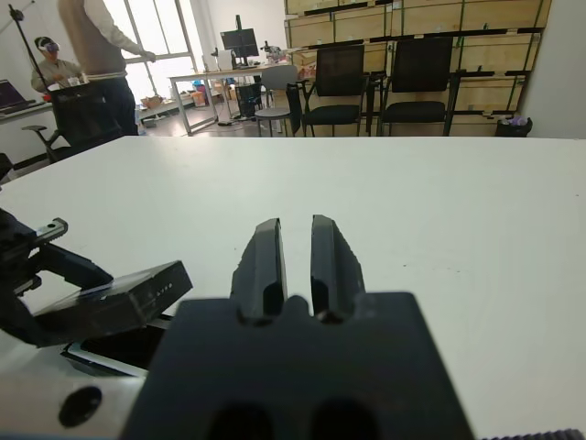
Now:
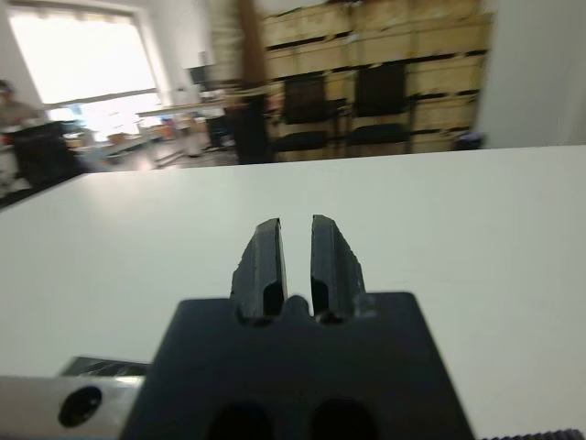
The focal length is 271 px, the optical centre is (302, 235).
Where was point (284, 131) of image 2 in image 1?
[315, 103]
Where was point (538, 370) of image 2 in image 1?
[526, 362]
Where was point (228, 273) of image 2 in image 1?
[248, 244]
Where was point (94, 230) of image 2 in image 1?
[130, 193]
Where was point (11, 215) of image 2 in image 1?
[54, 173]
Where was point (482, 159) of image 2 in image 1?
[516, 149]
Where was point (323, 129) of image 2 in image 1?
[356, 104]
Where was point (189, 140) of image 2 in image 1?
[219, 108]
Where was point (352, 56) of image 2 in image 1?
[394, 25]
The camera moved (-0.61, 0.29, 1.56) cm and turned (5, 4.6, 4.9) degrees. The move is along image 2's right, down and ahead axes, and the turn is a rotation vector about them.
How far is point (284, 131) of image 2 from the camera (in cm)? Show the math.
In image 1: (315, 103)
Lens distortion: small
Without the rotation = (315, 103) rotated by (-5, -4.6, -4.9) degrees = (283, 131)
Shift in x = 283 - 284 = -1 px, too small to triangulate
Estimated depth ≈ 276.4 cm
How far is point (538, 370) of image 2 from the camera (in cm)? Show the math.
In image 1: (526, 362)
Lens distortion: small
Without the rotation = (526, 362) rotated by (-5, -4.6, -4.9) degrees = (510, 364)
Shift in x = 510 - 538 = -28 px
Pixels from centre = 510 - 302 = 208 px
Depth = (focal length · move right - pixels from centre · move ahead) / shift = (271 · (-0.61) - 208 · 1.56) / (-28) = (-165.31 - 324.48) / (-28) = -489.79 / (-28) = 17.5 cm
